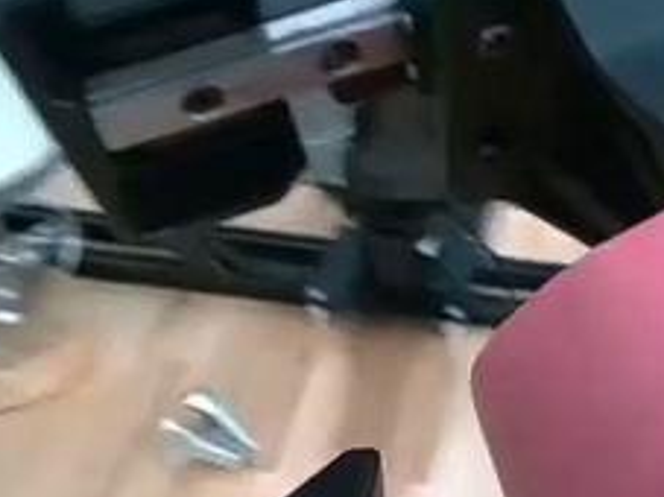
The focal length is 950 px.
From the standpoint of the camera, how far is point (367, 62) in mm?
144

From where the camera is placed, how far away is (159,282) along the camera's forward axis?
803mm

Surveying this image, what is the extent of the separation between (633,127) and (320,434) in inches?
21.64

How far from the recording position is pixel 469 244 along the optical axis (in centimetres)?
77.8

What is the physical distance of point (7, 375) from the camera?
666mm

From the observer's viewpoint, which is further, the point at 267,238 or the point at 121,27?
the point at 267,238

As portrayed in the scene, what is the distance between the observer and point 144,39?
0.447ft

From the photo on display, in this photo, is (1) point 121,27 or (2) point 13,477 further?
(2) point 13,477

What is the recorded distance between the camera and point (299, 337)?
743 mm

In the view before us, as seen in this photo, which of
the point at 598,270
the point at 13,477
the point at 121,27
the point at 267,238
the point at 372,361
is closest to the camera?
the point at 598,270

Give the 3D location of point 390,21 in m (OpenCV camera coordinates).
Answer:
(0.009, -0.033, 0.140)

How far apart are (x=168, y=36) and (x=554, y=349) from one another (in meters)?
0.072

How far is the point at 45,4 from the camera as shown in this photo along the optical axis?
5.18 inches

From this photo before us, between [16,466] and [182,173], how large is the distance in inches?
21.05

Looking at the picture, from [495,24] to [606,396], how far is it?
0.059 m

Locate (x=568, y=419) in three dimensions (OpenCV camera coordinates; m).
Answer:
(0.025, 0.018, 0.097)

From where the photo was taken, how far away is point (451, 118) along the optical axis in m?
0.140

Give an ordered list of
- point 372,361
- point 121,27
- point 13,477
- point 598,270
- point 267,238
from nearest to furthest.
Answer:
point 598,270 < point 121,27 < point 13,477 < point 372,361 < point 267,238

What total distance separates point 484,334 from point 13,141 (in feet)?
1.214

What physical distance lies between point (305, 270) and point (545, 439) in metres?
0.691

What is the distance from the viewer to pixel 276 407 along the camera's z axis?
67.4cm

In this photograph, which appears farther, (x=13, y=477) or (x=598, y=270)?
(x=13, y=477)

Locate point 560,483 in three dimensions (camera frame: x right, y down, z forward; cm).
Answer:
(2.5, 2.5, 9.8)
